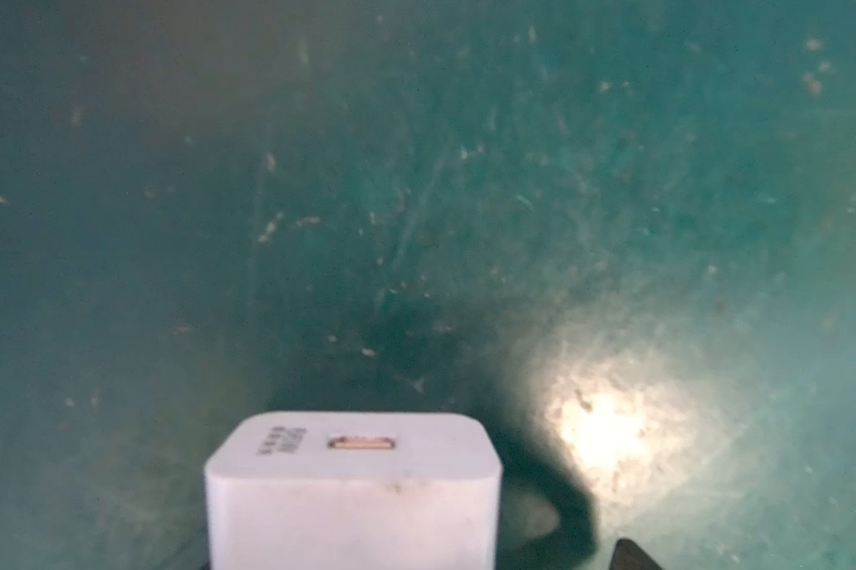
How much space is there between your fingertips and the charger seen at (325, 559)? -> The charger is 3.9 centimeters away.
